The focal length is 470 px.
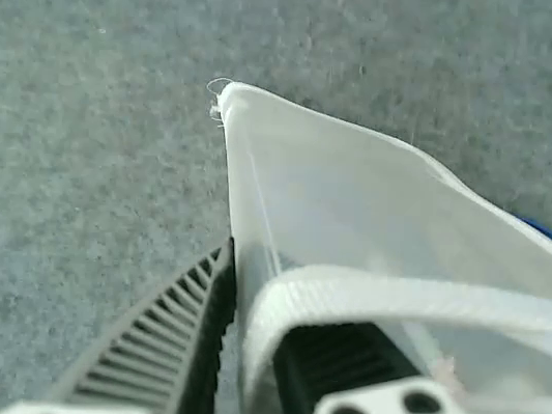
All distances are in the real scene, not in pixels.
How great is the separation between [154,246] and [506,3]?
1.013 feet

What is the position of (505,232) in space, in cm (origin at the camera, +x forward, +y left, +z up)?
(28.8, -14.2, -1.6)

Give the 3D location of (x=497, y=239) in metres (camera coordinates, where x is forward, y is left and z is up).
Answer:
(0.284, -0.135, -0.020)

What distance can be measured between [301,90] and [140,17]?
0.413ft

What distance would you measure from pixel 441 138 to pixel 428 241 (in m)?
0.082

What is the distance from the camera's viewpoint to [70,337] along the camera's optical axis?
0.286 metres

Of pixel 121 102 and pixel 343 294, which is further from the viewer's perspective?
pixel 121 102

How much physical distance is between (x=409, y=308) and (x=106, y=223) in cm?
24.0

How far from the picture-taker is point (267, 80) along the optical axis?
0.327 metres

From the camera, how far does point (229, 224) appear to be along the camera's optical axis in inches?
11.75

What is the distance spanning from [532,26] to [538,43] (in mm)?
14

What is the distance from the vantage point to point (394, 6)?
344 millimetres

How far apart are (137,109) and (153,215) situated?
0.074 metres

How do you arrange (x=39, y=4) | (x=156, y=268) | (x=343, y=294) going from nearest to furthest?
(x=343, y=294) < (x=156, y=268) < (x=39, y=4)

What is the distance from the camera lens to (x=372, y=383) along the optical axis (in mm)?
80

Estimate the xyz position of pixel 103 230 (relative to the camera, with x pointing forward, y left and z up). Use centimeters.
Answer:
(29.7, 10.8, -1.5)

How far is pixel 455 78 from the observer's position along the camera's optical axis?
1.085 feet

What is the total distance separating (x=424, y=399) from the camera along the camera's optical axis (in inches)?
2.93

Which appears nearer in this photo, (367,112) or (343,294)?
(343,294)

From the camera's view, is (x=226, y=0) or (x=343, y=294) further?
(x=226, y=0)

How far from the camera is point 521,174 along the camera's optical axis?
31.2cm

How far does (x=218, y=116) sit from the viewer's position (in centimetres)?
31.6

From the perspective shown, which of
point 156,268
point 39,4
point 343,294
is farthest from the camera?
point 39,4
